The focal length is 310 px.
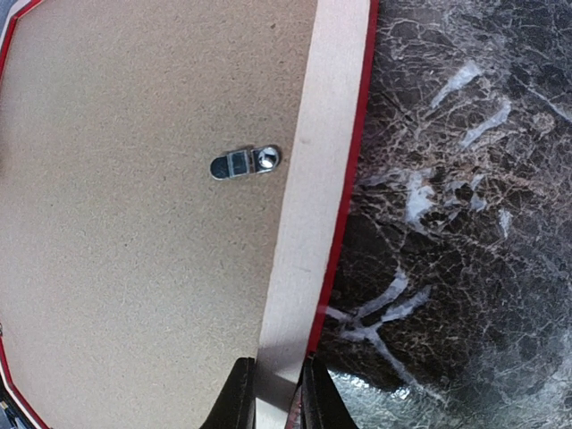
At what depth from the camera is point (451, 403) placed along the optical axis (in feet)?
0.287

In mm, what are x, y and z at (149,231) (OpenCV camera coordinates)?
(-54, 7, 121)

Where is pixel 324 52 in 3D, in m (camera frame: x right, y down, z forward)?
(0.014, -0.047, 0.080)

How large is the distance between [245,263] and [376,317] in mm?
50

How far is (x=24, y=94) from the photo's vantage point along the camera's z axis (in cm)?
16.7

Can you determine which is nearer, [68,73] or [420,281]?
[420,281]

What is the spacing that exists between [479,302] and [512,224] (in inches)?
1.09

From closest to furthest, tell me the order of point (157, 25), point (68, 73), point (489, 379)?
point (489, 379) → point (157, 25) → point (68, 73)

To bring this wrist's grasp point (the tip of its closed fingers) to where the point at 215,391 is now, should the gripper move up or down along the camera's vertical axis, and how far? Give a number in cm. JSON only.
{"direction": "down", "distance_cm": 2.5}

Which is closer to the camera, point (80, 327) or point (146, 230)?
point (146, 230)

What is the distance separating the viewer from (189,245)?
0.376 ft

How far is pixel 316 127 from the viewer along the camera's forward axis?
0.270 ft

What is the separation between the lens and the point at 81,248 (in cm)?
13.9

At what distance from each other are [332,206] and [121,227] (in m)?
0.097

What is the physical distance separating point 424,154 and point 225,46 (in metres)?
0.083

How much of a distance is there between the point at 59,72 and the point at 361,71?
18.4 cm

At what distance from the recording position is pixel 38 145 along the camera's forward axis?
0.507 feet

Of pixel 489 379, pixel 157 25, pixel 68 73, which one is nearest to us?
pixel 489 379

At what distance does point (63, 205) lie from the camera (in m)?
0.144

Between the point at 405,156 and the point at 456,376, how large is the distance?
0.080 m

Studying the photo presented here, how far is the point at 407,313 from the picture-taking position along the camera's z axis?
93mm

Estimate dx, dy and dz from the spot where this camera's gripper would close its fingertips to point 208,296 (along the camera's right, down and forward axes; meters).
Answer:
(-0.027, -0.021, 0.020)

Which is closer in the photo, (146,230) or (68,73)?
(146,230)

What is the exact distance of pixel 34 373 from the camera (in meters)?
0.190

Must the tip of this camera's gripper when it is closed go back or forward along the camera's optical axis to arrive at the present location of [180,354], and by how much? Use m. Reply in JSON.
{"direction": "forward", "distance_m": 0.027}

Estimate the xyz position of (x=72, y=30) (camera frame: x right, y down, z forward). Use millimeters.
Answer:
(-133, -119, 142)

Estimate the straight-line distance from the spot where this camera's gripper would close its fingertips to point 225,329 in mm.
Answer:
28
